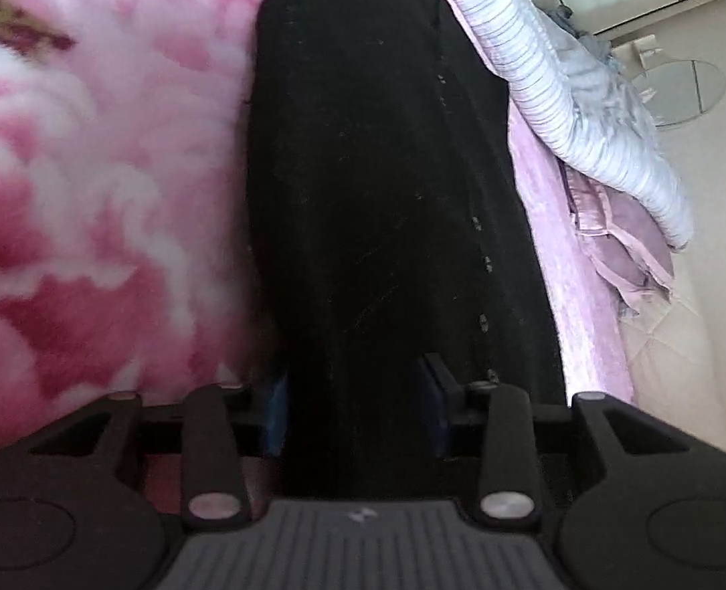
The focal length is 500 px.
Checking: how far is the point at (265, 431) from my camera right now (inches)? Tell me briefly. Along the camera's viewing axis, the point at (265, 431) is 3.8 in out.
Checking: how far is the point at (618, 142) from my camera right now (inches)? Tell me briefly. Along the camera's viewing axis, the point at (618, 142) is 39.5 in out.
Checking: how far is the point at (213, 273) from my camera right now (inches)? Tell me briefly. Along the camera's viewing axis, the point at (213, 273) is 5.8 in out.
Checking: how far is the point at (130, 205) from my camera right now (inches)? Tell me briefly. Along the camera's viewing axis, the point at (130, 205) is 4.9 in out.
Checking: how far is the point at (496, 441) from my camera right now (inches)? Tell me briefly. Along the camera's viewing axis, the point at (496, 441) is 3.2 in out.
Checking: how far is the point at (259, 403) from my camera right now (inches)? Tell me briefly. Along the camera's viewing axis, the point at (259, 403) is 4.1 in out.
